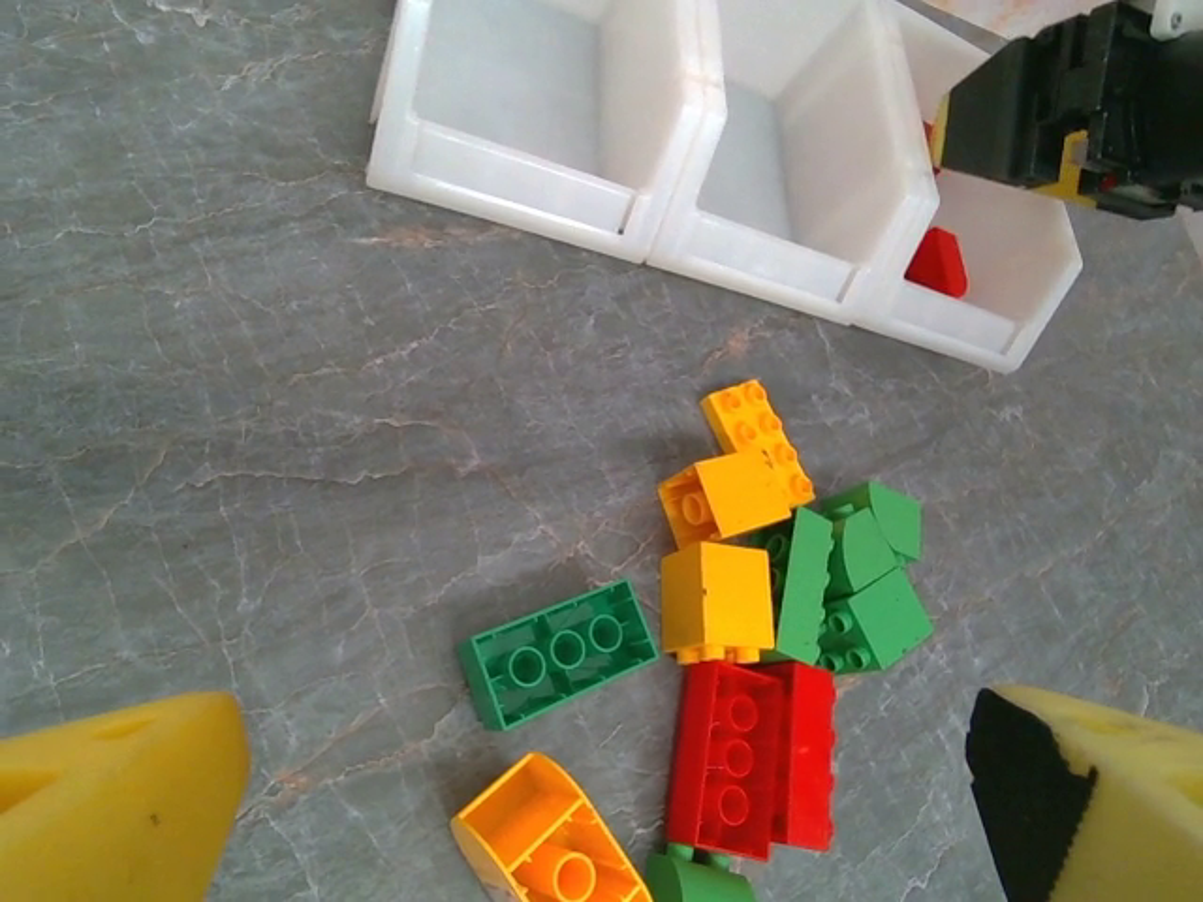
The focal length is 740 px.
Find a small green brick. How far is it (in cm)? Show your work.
Location: (899, 515)
Opposite edges: (843, 492), (921, 537)
Size in pixels = sqrt((921 - 843)**2 + (537 - 492)**2) = 90 px
Actual size ~ 4.0 cm
Distance = focal length * actual size / size in pixels = 740 * 4.0 / 90 = 32.9 cm
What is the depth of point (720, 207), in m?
0.396
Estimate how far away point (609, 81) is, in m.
0.376
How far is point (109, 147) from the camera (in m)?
0.267
